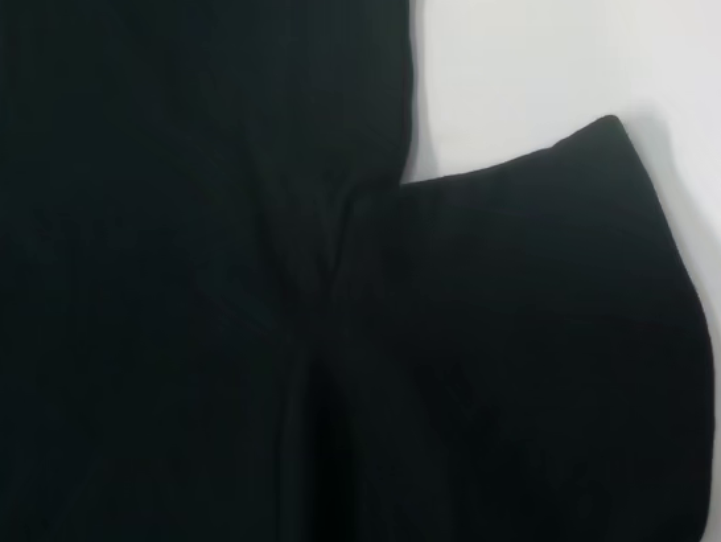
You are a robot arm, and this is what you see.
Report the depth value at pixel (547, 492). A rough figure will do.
21 cm
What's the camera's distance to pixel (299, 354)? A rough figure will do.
26 cm
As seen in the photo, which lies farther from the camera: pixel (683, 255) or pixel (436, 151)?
Pixel (436, 151)
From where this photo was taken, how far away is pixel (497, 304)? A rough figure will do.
23 cm
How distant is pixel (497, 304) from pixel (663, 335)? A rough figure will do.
5 cm
